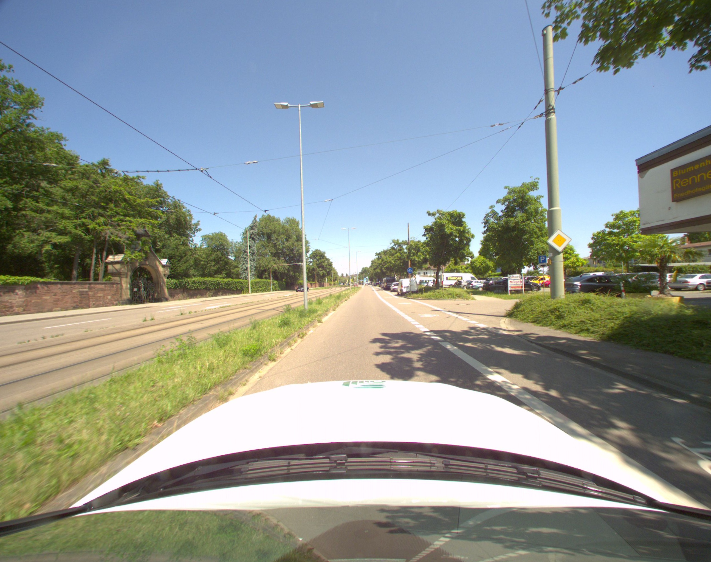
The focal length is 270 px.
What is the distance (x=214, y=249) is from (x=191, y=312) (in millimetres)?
39334

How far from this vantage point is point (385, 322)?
10150 mm

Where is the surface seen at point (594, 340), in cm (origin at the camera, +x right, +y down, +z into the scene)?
(550, 142, 626)

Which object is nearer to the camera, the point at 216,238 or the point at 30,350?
the point at 30,350

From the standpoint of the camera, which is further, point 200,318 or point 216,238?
point 216,238

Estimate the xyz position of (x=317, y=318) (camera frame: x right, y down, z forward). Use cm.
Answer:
(-170, 151, 1055)

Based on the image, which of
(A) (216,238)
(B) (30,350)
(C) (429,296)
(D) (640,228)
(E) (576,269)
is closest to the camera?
(B) (30,350)

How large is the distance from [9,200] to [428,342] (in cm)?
2797

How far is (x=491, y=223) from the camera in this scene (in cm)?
2420

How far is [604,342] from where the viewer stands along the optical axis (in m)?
6.02

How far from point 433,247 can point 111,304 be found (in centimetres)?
2816

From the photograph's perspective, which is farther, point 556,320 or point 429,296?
point 429,296

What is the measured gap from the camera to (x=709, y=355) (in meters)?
4.52

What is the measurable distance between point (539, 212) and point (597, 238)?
63.8 ft

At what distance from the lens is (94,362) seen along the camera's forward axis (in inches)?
229

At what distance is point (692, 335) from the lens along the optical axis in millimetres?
4974

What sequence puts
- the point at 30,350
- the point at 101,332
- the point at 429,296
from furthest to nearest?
the point at 429,296 > the point at 101,332 > the point at 30,350

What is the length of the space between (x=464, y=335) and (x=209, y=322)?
35.0 ft

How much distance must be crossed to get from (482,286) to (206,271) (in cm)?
4820

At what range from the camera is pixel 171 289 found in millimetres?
27493

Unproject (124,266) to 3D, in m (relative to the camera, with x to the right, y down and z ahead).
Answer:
(-19.44, -1.08, 21.94)

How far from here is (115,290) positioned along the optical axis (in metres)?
21.3

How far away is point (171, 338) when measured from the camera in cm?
848
